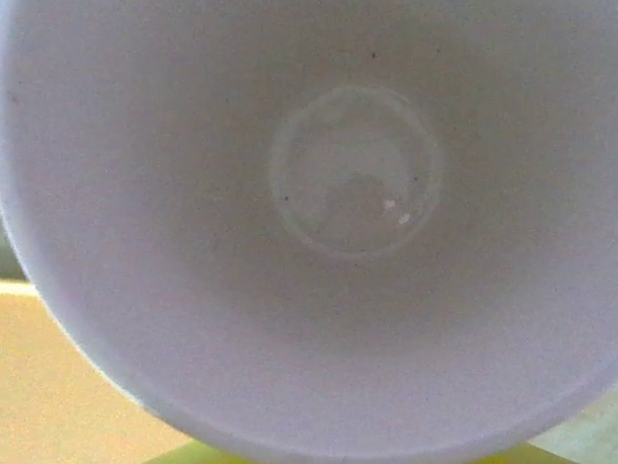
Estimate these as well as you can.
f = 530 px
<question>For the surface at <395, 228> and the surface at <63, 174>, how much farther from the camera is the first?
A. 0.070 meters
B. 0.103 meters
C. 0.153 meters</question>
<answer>A</answer>
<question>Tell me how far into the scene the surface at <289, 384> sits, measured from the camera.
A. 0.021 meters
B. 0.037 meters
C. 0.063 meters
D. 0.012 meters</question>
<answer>C</answer>
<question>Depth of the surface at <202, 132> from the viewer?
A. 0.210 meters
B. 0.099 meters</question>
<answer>B</answer>
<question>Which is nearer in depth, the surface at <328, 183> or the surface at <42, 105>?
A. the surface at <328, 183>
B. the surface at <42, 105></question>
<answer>B</answer>
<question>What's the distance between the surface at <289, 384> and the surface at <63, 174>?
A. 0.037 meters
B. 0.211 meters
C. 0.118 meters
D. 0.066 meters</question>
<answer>A</answer>
